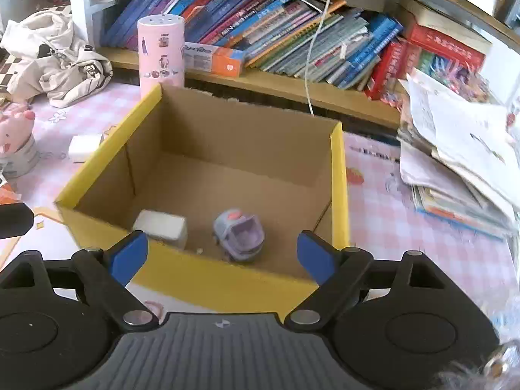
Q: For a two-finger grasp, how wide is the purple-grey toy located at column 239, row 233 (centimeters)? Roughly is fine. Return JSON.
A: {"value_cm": 5}
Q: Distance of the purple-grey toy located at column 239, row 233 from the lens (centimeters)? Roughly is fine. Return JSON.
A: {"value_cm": 29}
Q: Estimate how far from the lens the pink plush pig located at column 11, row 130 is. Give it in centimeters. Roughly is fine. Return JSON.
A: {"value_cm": 31}
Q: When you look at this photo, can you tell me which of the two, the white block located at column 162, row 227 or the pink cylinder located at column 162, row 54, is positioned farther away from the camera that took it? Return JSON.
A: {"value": "pink cylinder"}
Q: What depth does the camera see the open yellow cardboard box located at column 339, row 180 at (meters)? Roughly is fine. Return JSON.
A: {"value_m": 0.26}
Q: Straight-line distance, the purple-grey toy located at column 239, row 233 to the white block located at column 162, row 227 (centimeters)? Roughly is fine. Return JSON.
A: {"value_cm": 8}
